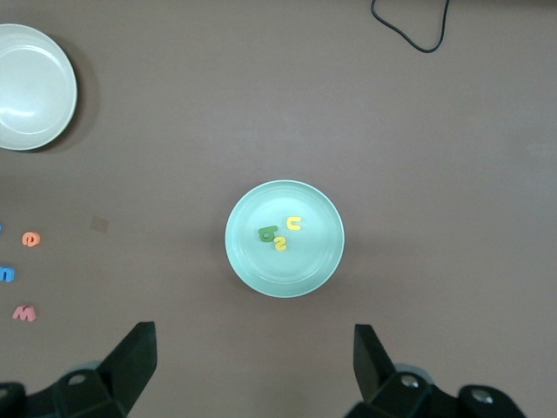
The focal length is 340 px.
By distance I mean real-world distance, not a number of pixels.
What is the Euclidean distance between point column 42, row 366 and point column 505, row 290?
84.4 centimetres
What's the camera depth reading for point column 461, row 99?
55.8 centimetres
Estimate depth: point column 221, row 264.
59.0 centimetres
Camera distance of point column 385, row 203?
57.6 centimetres
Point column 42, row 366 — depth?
61.1 centimetres
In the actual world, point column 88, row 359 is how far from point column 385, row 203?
60.3 centimetres
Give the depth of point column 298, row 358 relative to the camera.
60.2 centimetres
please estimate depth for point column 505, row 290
58.7 centimetres
